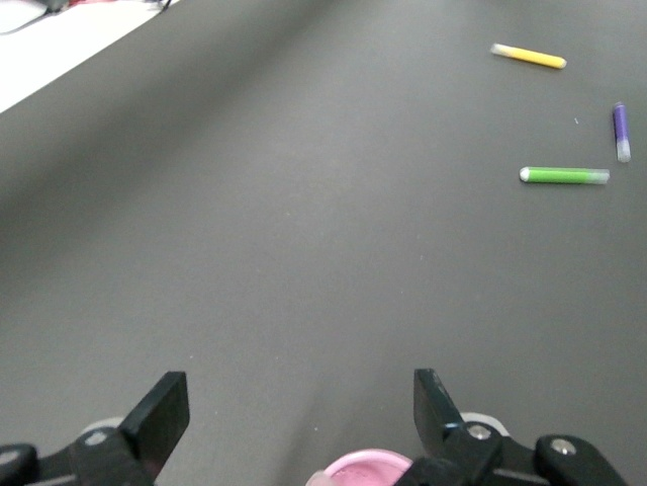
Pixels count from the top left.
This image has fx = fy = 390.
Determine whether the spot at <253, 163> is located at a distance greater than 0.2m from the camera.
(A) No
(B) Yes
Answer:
B
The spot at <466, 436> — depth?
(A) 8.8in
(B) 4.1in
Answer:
B
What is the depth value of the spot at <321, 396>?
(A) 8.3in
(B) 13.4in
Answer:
B
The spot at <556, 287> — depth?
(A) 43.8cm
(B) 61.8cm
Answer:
A
